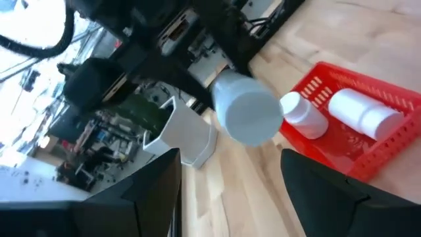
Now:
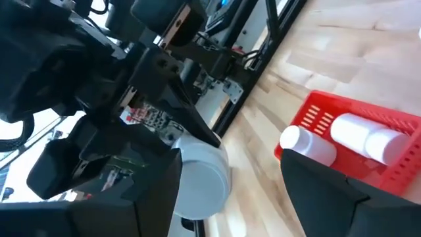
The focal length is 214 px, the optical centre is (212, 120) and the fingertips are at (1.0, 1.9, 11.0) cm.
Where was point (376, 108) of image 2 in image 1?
[380, 85]
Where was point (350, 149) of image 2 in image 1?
[343, 123]
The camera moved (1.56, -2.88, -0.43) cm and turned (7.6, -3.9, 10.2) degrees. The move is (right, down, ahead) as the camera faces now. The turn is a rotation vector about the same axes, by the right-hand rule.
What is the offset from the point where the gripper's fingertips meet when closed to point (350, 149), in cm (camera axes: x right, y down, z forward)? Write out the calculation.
Match in image 1: (343, 123)
Lens distortion: small
Without the rotation = (343, 123) rotated by (-7.6, 3.9, -10.2) degrees = (365, 126)
Shift in y = 126 - 149 = -23 px
Pixels from centre = 126 - 120 = 6 px
Depth = (focal length · move down - pixels from centre · move ahead) / shift = (214 · (-2.88) - 6 · (-0.43)) / (-23) = (-616.32 - (-2.58)) / (-23) = -613.74 / (-23) = 26.7 cm
Right of the camera ≈ 17.4 cm
Down from the camera ≈ 3.6 cm
Offset = (right, down, depth) - fingertips = (17.4, 3.6, 26.7) - (1.0, 1.9, 11.0) = (16.4, 1.7, 15.7) cm
Is that point where the fingertips would close? no
